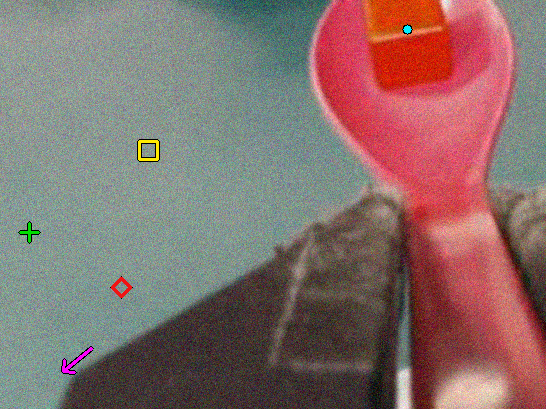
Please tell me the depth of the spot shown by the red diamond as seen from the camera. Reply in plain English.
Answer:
Its depth is about 46.8cm.
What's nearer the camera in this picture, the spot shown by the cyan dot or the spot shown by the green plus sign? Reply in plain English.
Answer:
I'd say the spot shown by the cyan dot.
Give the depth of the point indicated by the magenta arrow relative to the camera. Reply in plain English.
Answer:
The camera is 44.8cm from the point indicated by the magenta arrow.
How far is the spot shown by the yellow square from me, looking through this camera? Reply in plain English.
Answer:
About 51.6cm from the camera.
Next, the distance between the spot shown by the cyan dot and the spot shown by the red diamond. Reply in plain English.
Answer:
Around 30.7cm, point to point.
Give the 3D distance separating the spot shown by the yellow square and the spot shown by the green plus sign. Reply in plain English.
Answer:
Roughly 6.1cm in a straight line.
